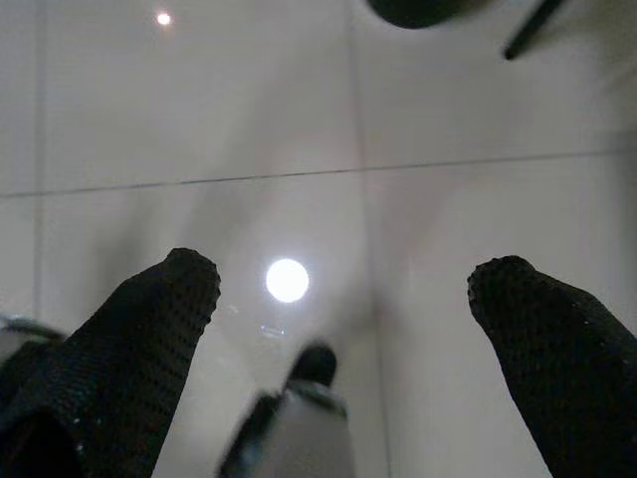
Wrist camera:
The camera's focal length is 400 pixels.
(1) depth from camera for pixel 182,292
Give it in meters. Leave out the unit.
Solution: 0.083
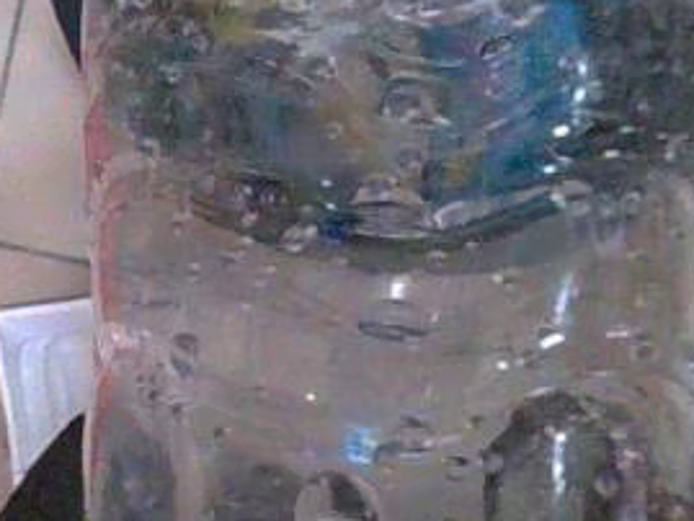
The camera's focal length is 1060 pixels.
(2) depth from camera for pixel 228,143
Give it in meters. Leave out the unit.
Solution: 0.076
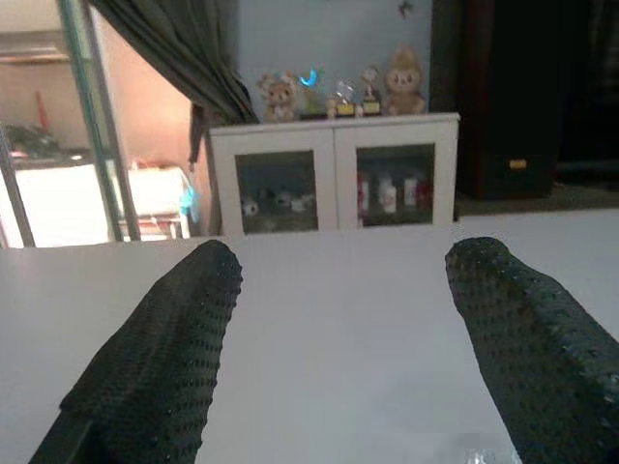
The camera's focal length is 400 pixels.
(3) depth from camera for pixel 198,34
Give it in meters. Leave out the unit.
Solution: 1.180
